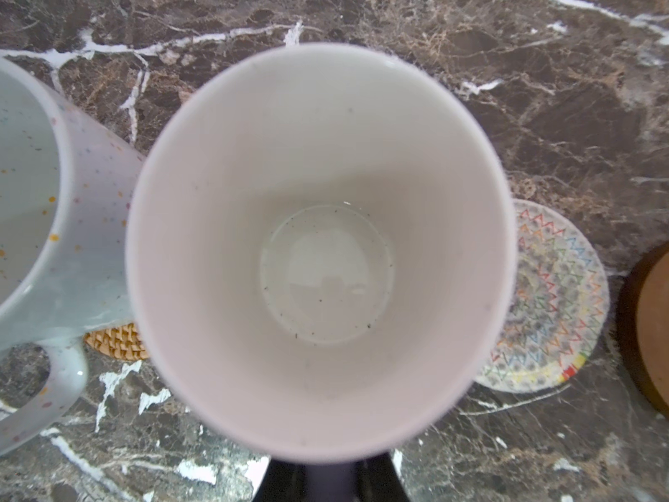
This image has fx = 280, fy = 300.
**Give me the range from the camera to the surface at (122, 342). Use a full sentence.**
From the lens, the surface at (122, 342) is about 16.8 centimetres away.

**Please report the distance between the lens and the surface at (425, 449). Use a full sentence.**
The camera is separated from the surface at (425, 449) by 16.4 centimetres.

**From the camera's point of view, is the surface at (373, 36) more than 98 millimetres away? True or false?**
True.

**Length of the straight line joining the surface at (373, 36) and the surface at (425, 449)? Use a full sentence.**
Measured in 3D, the distance from the surface at (373, 36) to the surface at (425, 449) is 25.2 centimetres.

